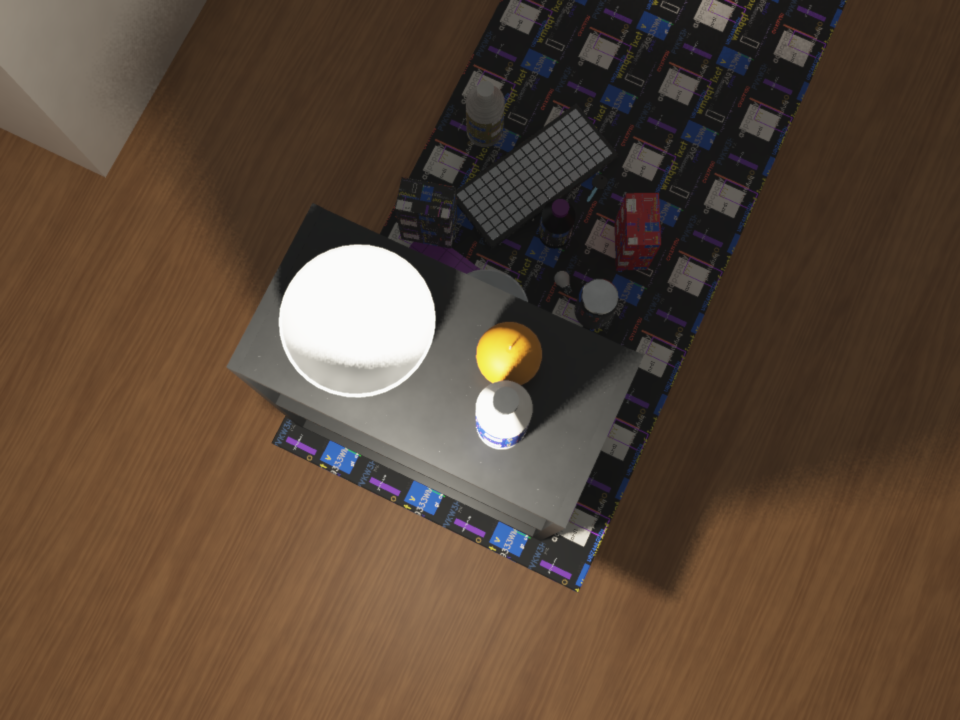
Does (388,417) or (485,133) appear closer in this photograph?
(388,417)

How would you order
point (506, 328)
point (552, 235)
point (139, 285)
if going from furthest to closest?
point (139, 285), point (552, 235), point (506, 328)

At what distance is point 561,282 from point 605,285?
11.8cm

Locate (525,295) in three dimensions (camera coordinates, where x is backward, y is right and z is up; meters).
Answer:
(-2.008, 0.082, 0.116)

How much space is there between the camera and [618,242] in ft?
6.651

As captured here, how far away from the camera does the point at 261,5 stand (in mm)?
3020

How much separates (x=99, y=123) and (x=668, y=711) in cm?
200.2

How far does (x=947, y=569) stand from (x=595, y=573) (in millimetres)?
867

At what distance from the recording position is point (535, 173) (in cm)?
208.9

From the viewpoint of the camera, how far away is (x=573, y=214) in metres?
1.970

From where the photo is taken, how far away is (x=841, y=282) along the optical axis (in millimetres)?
2879

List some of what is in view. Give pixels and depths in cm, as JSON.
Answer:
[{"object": "bottle", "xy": [556, 223], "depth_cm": 195.8}]

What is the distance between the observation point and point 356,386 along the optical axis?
4.659ft

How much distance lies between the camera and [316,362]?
56.36 inches

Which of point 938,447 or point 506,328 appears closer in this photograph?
point 506,328

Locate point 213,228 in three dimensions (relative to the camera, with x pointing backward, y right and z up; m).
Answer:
(-2.901, -0.694, 0.342)

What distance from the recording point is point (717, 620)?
2.719 m

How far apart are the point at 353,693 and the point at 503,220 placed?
1275 millimetres
